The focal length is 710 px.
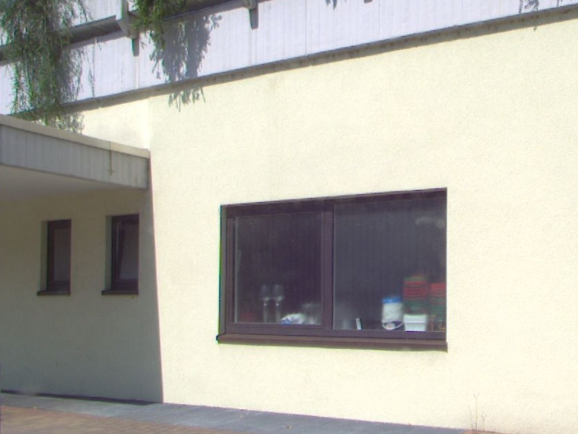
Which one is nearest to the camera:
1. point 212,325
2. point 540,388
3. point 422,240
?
point 540,388

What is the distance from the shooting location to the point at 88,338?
387 inches

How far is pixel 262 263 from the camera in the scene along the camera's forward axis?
1055cm

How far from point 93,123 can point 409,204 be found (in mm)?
4921

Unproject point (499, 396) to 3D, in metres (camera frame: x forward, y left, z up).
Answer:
(6.44, -2.01, -1.64)

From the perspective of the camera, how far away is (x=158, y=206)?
9.31m

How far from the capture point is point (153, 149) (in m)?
9.43

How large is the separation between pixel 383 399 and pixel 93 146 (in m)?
4.42

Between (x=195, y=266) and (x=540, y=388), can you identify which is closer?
(x=540, y=388)

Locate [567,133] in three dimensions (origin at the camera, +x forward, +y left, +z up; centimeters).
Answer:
(633, -257, 75)

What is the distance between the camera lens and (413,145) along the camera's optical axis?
721 centimetres

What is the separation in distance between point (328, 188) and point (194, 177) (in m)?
1.97

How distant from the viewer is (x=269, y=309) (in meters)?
8.54

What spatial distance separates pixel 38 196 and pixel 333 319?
16.7ft

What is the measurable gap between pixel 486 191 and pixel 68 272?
245 inches

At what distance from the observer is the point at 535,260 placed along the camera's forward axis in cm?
637

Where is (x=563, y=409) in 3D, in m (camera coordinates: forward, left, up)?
(6.04, -2.49, -1.67)

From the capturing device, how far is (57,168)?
324 inches

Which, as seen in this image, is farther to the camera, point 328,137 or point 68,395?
point 68,395

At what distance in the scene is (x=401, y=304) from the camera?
24.3 feet

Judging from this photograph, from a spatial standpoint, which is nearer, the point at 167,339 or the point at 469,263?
the point at 469,263

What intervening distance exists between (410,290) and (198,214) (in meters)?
2.95

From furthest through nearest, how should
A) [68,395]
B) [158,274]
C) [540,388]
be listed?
[68,395], [158,274], [540,388]
